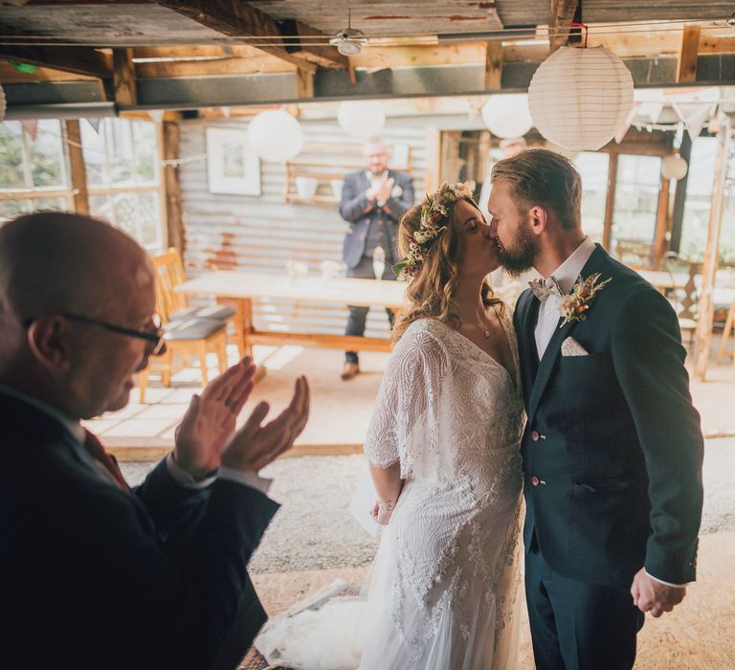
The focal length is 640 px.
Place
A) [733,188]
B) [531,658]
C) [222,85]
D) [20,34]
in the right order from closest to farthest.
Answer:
[531,658]
[20,34]
[222,85]
[733,188]

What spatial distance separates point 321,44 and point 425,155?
12.7ft

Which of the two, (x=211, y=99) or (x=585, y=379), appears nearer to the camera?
(x=585, y=379)

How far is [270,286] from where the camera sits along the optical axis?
5.70 metres

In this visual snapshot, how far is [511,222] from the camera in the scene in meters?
1.85

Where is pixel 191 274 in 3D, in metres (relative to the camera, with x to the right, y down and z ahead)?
(-2.27, -0.79, 8.29)

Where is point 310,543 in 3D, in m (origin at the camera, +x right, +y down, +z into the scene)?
(-0.32, 1.16, 3.56)

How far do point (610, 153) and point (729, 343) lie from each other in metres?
2.85

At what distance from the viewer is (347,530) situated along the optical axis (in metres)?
3.70

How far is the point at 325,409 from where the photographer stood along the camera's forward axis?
17.9 feet

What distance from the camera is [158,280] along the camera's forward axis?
6.00 meters

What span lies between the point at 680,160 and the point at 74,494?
8494 mm

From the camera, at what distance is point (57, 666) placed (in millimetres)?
815

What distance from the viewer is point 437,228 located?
6.52 ft

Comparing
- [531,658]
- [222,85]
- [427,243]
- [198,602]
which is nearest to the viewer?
[198,602]

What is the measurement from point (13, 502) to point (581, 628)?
1.49 metres

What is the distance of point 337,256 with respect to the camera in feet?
25.3

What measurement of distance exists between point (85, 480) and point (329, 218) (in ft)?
23.0

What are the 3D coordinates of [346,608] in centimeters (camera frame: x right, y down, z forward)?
(-9, 116, 272)

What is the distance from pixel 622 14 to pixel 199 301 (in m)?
6.24

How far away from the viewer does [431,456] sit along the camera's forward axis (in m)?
1.88

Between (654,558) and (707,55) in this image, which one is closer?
(654,558)
